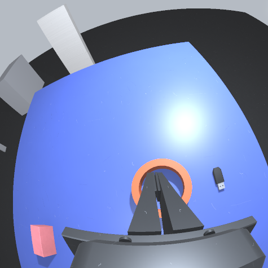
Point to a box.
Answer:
(43, 240)

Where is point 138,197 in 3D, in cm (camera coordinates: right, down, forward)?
(0.5, 10.6, 22.0)

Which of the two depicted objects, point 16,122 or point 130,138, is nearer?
point 130,138

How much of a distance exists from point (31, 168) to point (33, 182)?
4.1cm

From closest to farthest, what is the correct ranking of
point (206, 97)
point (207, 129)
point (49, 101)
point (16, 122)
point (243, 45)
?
1. point (207, 129)
2. point (206, 97)
3. point (49, 101)
4. point (243, 45)
5. point (16, 122)

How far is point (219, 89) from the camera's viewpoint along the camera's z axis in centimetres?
30.5

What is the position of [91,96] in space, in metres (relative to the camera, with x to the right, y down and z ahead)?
(-0.125, -0.110, 0.395)

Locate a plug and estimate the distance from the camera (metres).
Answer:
(218,177), 0.214 metres

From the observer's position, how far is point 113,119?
0.34m

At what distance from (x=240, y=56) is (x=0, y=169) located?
4.20 metres

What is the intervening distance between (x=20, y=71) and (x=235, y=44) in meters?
3.56

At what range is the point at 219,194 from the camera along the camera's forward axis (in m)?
0.21

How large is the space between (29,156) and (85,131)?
0.731 feet

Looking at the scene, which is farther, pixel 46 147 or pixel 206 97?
pixel 46 147

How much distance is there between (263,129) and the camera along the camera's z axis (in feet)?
3.19

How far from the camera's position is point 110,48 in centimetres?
218.1

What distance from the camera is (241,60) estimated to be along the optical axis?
142.6 cm

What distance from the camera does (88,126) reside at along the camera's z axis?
34.4 centimetres

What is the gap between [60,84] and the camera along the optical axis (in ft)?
1.58
